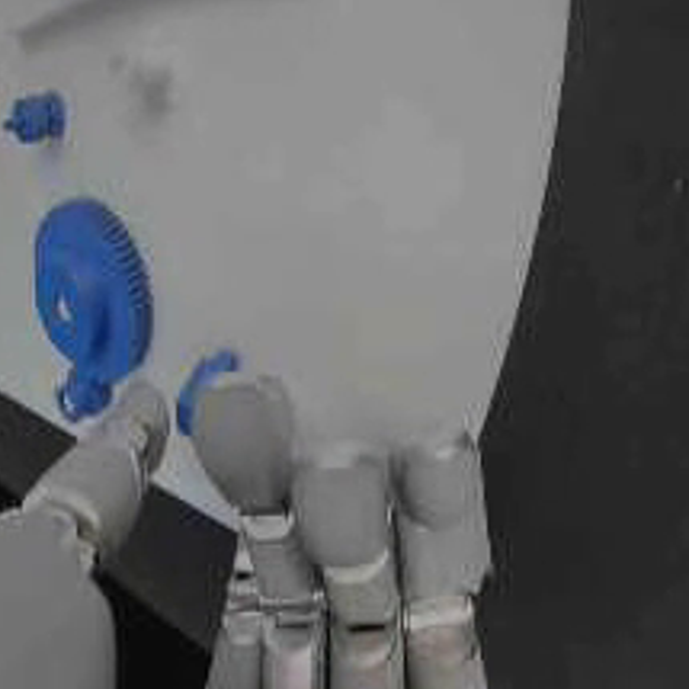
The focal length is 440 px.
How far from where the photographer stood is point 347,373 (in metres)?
0.132

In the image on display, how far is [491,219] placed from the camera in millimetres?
104

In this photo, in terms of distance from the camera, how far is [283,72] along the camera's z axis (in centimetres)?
10.8

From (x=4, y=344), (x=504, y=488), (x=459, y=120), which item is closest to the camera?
(x=459, y=120)

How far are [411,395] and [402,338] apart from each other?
0.045ft

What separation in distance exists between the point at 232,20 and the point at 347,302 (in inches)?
2.67

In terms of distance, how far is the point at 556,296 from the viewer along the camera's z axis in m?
0.109

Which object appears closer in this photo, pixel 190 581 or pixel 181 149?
pixel 181 149

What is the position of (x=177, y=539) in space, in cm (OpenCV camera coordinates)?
(-9.6, 9.1, 23.1)

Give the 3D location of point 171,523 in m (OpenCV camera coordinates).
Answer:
(-0.098, 0.081, 0.227)

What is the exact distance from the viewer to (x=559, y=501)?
0.125m

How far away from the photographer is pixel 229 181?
12.4 cm

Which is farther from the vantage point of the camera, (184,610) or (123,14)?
(184,610)

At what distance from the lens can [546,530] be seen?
0.129 meters

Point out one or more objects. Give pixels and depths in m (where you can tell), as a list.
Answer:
- gear [84, 299]: 0.137 m
- peg [203, 382]

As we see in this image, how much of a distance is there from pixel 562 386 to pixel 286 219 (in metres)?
0.081

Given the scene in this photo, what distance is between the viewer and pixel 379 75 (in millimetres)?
101

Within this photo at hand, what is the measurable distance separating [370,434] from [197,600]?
0.180 metres
